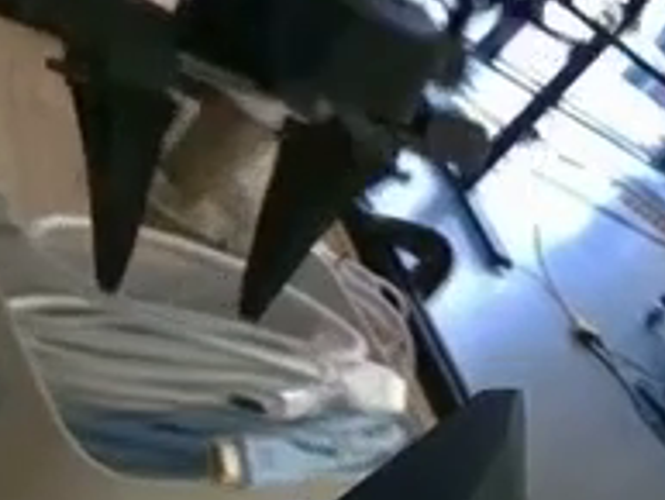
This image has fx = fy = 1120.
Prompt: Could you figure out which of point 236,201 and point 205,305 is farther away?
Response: point 236,201

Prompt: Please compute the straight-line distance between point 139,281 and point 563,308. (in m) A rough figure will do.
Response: ~3.27 meters

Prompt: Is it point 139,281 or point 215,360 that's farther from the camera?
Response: point 139,281

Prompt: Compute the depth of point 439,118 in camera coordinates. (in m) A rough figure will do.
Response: ~0.42 meters

